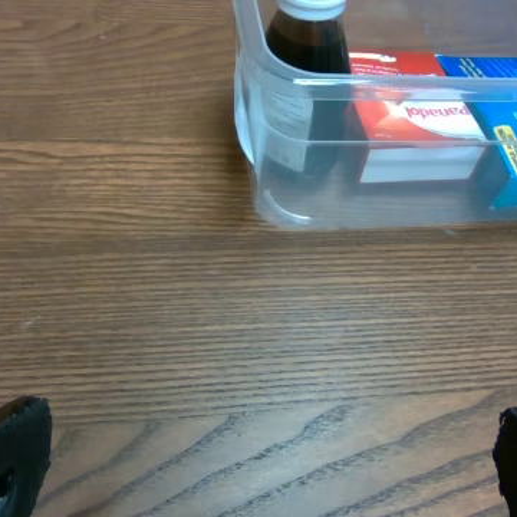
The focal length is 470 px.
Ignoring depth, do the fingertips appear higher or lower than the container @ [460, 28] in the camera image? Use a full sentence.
The fingertips are lower in the camera image.
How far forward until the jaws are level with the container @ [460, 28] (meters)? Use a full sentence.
In the pointing direction, the distance still to close between the jaws and the container @ [460, 28] is 0.257 meters.
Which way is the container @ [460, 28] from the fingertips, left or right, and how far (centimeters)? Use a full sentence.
The arm's lateral step to align the jaws with the container @ [460, 28] is 11.9 centimeters to the right.
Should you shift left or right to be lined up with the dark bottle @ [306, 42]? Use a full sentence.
With the gripper as reference, the dark bottle @ [306, 42] sits to the right.
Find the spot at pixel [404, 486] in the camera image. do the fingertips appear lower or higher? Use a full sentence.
The fingertips are higher in the camera image.
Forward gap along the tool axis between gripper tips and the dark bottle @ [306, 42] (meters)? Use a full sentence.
Ignoring sideways offset, the dark bottle @ [306, 42] is ahead of the fingertips along the tool axis by 0.152 meters.
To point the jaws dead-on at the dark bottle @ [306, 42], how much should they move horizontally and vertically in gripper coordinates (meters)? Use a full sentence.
To center the dark bottle @ [306, 42] on the tool axis, the gripper moves 0.016 meters to the right and 0.068 meters up.
